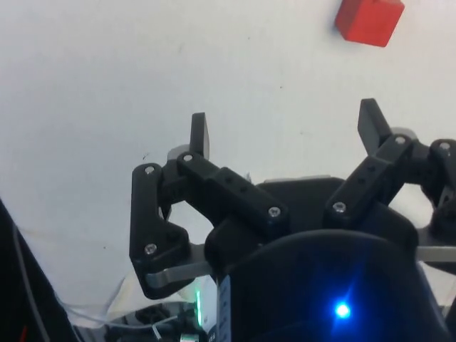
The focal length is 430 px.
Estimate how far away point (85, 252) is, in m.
0.760
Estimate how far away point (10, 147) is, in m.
0.602
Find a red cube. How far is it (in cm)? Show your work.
Position in the image: (370, 21)
Edges: (334, 23), (397, 23)
Span in the image = 397 - 334 = 63 px
Physical span ≈ 7.1 cm
Distance = focal length · physical span / span in the image = 430 · 7.1 / 63 = 48.5 cm
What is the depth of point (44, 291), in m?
0.836
